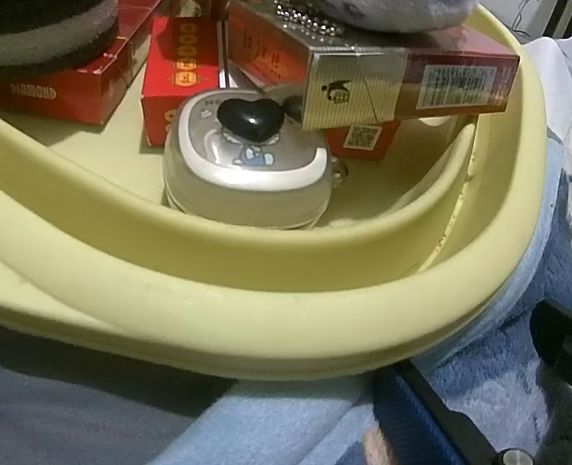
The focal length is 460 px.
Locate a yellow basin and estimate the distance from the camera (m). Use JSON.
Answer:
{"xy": [183, 294], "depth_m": 0.081}

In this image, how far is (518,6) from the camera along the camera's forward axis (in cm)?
152.9

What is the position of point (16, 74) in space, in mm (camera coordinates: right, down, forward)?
(-91, -57, 130)

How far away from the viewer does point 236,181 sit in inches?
4.43

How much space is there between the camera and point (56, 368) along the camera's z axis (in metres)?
0.106

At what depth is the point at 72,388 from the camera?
0.334ft

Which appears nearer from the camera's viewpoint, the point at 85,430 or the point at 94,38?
the point at 85,430

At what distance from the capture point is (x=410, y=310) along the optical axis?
92 millimetres

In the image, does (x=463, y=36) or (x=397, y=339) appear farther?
(x=463, y=36)

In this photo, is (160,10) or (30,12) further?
(160,10)

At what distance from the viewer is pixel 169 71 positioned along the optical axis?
5.83 inches

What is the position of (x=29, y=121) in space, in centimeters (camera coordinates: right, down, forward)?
(-9.6, -4.4, 14.9)

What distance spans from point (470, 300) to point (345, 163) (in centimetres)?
8.1

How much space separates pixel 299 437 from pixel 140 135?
118 millimetres

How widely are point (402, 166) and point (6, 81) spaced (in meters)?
0.153

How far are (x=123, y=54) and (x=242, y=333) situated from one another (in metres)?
0.126

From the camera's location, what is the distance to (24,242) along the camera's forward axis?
78mm

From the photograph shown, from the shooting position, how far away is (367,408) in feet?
0.377
